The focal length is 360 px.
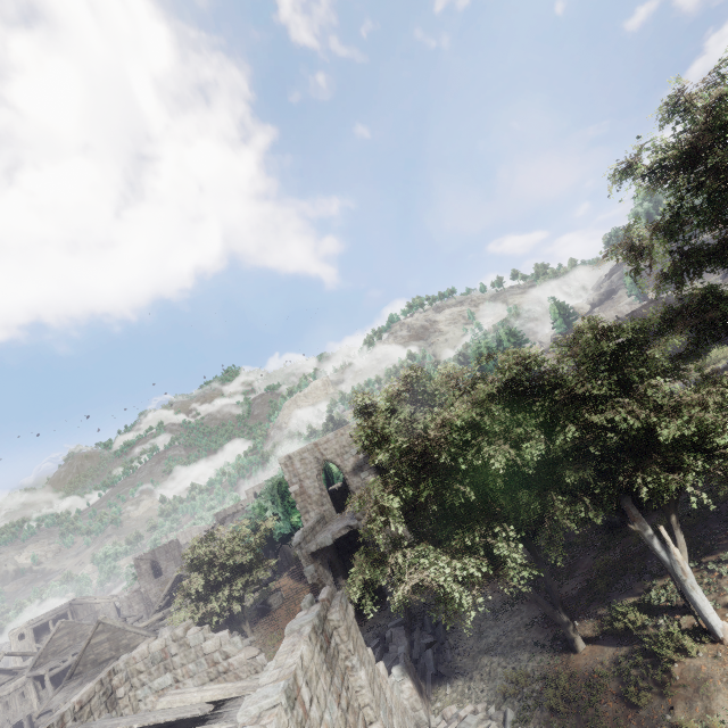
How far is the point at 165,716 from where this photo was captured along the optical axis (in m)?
10.0

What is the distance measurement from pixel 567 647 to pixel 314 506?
1622 centimetres

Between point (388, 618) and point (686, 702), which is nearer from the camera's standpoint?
point (686, 702)

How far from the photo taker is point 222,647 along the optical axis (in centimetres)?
1384

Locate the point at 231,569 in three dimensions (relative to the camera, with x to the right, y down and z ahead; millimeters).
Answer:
(-8789, 13617, 24141)

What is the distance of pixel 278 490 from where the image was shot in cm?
3612

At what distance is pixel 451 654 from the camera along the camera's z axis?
15266 millimetres

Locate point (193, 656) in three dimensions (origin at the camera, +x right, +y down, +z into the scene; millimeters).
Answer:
(-6442, 11096, 13789)

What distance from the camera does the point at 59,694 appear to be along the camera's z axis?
26.7m

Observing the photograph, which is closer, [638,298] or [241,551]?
[241,551]

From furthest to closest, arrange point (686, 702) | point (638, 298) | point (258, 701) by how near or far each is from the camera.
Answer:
1. point (638, 298)
2. point (686, 702)
3. point (258, 701)

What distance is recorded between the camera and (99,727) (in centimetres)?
1027

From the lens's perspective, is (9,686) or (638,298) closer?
(9,686)

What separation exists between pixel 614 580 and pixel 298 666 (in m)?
12.5

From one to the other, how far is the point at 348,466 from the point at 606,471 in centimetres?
1741

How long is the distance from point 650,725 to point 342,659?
723 centimetres

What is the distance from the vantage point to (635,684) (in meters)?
9.37

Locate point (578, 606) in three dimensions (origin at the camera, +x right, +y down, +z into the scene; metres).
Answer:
(7.93, 8.98, 13.46)

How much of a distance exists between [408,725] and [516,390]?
11.1 metres

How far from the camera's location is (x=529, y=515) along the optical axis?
1041 centimetres

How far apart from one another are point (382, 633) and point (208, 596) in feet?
44.8

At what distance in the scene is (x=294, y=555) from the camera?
49312mm

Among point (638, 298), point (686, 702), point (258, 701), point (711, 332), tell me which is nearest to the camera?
point (258, 701)
